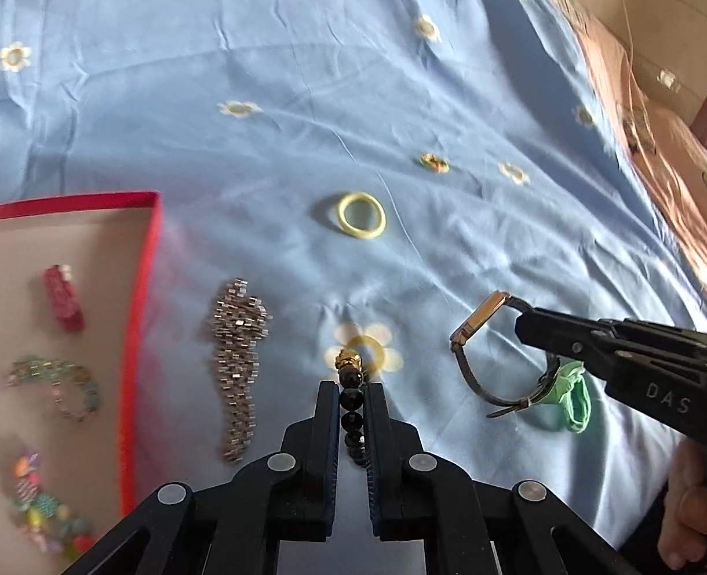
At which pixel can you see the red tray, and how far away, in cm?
[138,293], 17.8 cm

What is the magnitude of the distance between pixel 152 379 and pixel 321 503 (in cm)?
15.3

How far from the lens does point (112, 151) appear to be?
272mm

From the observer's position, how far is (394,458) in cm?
7.7

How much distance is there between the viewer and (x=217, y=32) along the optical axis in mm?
354

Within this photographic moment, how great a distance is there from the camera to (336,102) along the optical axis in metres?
0.395

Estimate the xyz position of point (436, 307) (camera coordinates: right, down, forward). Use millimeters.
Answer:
(57, 13, 242)

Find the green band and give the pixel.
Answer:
(575,403)

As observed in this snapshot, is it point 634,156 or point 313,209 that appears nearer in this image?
point 313,209

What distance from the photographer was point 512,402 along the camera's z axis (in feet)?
0.636

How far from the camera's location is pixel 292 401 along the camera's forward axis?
183mm

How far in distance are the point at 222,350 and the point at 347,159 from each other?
0.708 ft

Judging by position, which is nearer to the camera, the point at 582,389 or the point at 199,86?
the point at 582,389

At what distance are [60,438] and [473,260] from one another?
31.4 centimetres

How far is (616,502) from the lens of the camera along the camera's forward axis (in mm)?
163

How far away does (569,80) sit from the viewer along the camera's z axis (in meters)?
0.488

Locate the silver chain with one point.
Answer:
(239, 368)

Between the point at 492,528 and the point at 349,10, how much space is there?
1.898 ft

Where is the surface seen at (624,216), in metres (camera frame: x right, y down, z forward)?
(0.452, -0.123, 0.462)

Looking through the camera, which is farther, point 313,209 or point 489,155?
point 489,155
